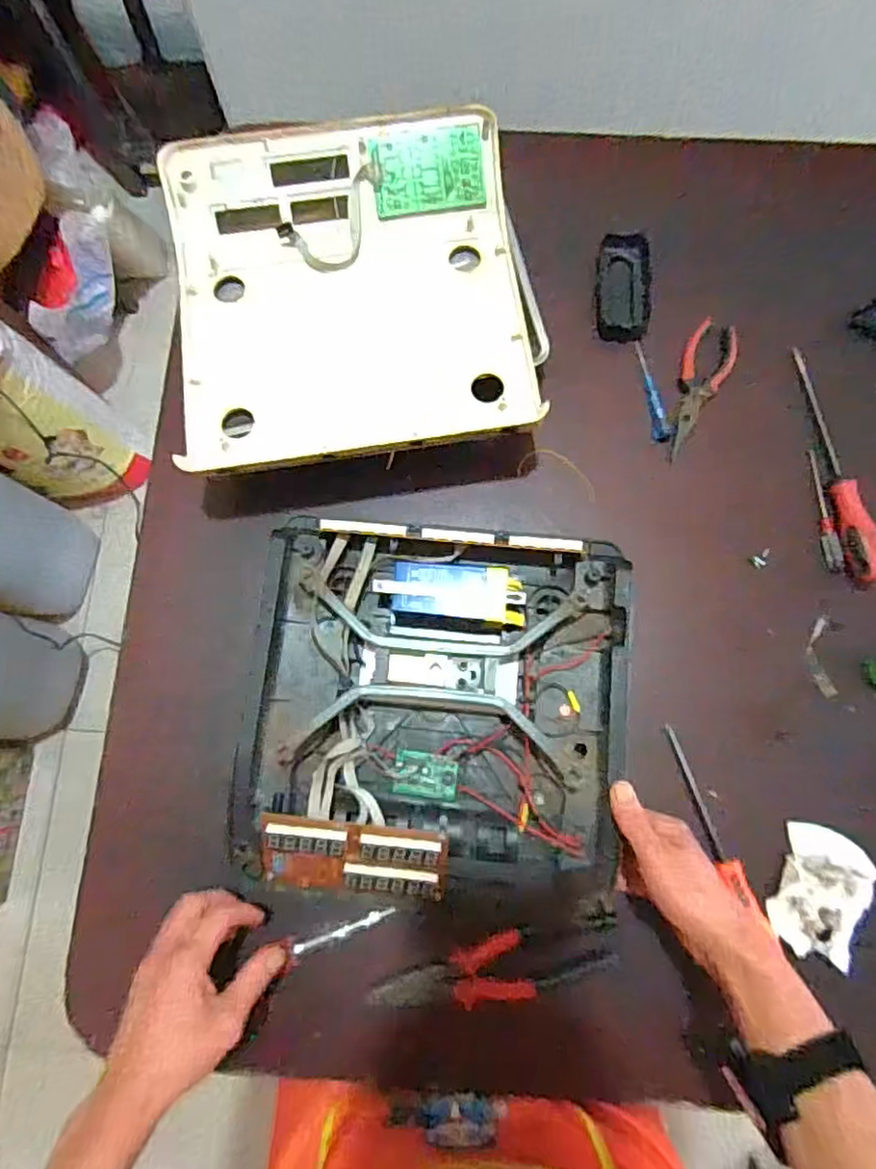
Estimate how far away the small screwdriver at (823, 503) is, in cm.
61.9
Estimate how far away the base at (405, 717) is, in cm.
55.6
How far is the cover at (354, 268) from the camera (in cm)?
62.4
